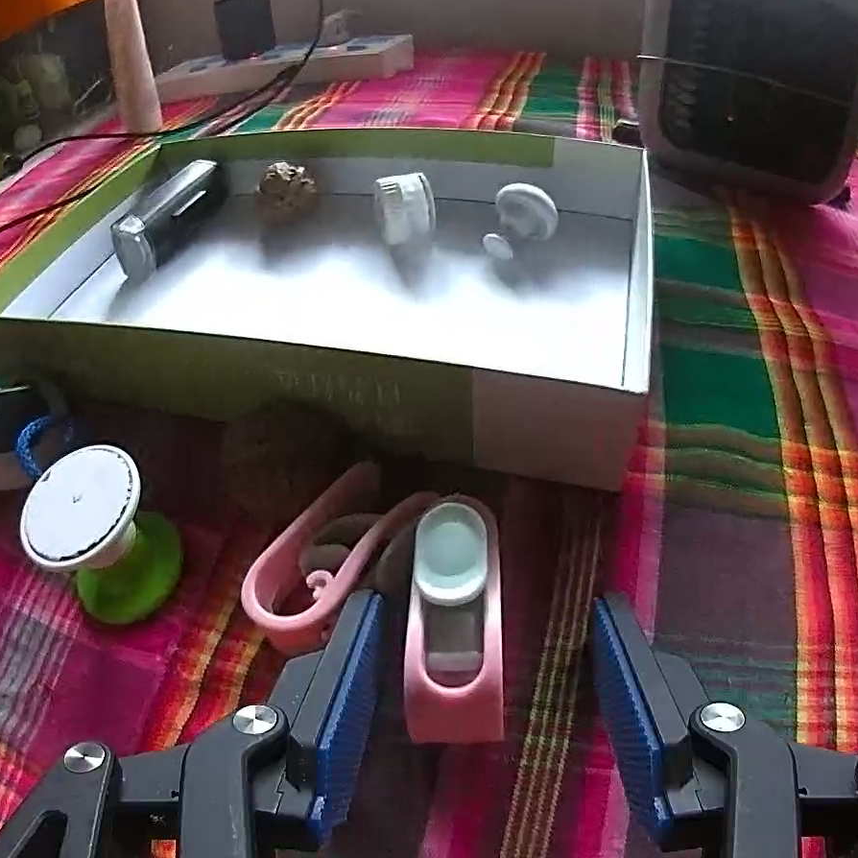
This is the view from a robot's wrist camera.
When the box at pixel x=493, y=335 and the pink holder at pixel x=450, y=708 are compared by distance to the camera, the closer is the pink holder.
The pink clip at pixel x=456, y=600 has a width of 1.7 cm.
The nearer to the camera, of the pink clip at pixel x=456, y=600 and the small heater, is the pink clip.
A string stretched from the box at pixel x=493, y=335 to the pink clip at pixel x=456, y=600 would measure 10.1 cm.
